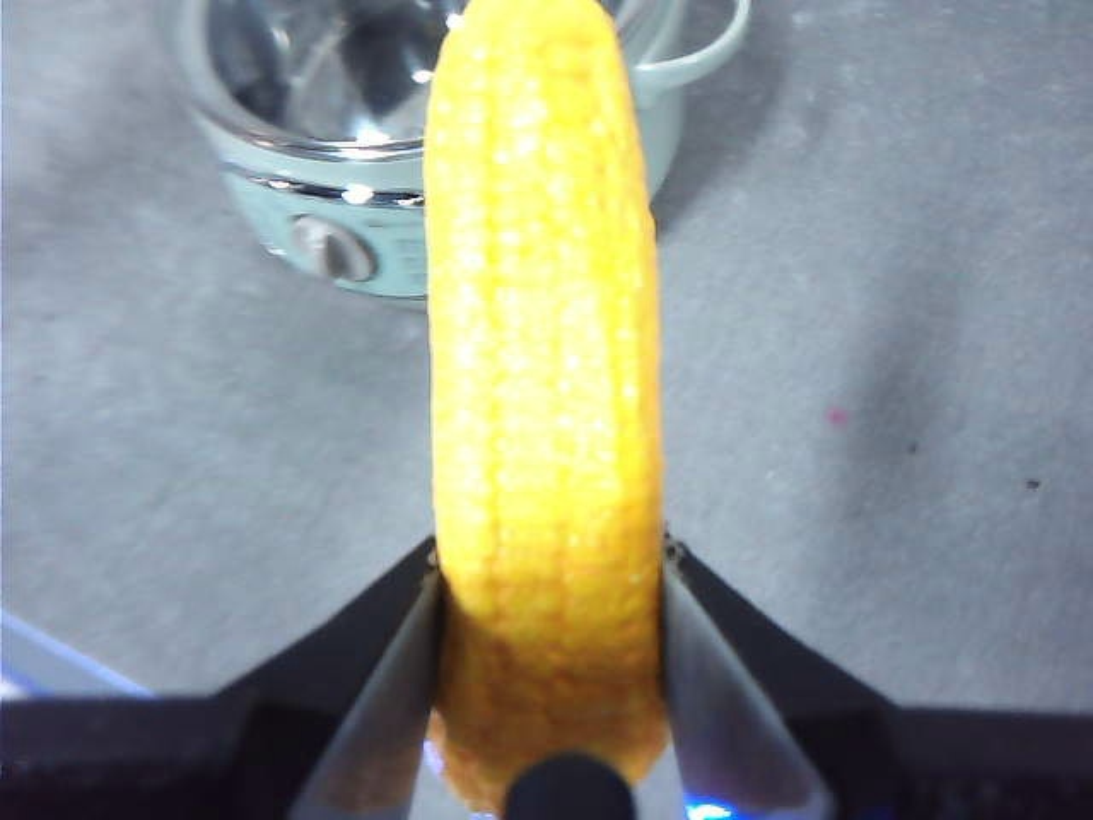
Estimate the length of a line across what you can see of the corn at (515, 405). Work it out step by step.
Physical size ≈ 3.2 cm
Opposite edges: (430, 406), (659, 404)
Size in pixels = √((659 - 430)² + (406 - 404)²) = 229 px
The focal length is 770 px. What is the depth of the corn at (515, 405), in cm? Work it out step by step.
Depth = focal length × physical size / size in pixels = 770 × 3.2 / 229 = 10.8 cm
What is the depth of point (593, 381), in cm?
10.5
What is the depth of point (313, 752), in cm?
7.0
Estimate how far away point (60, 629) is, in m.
0.385
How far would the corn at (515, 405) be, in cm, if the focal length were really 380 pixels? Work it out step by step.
Depth = focal length × physical size / size in pixels = 380 × 3.2 / 229 = 5.3 cm
